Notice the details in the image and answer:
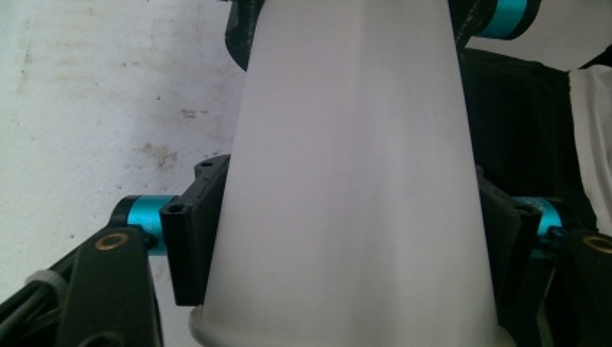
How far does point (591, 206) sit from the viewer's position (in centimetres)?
30.2

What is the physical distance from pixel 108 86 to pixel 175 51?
0.05m

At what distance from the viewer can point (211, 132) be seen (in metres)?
0.20

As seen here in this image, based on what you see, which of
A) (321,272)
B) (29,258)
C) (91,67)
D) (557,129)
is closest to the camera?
(321,272)

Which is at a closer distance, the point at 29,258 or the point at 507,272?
the point at 507,272

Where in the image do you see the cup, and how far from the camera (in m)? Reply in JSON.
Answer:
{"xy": [347, 145], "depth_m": 0.070}

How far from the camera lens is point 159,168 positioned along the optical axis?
18.8 centimetres

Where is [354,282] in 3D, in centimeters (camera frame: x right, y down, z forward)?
(1.0, 2.2, 6.4)

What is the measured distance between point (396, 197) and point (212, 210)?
0.05m

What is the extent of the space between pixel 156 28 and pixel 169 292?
0.540 ft

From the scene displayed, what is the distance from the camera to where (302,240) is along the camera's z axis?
0.218 feet

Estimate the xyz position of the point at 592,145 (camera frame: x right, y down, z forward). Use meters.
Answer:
(0.292, -0.029, 0.317)

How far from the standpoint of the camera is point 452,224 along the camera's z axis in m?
0.07

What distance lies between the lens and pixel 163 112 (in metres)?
0.19

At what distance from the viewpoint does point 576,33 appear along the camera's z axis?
0.95 m

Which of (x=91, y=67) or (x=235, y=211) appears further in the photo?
(x=91, y=67)

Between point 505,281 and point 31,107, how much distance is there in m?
0.25

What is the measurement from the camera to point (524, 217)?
0.07m
